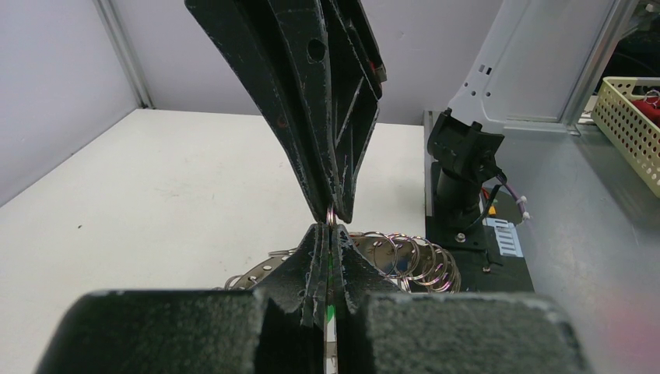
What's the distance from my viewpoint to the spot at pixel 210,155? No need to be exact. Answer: around 66cm
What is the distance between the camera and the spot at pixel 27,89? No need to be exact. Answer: around 59cm
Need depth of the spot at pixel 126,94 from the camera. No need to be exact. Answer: around 82cm
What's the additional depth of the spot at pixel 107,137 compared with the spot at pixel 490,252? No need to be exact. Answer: around 28cm
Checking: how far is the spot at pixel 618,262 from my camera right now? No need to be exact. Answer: around 43cm
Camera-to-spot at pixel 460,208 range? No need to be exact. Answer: around 49cm
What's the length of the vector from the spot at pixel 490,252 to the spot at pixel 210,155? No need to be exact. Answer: around 52cm
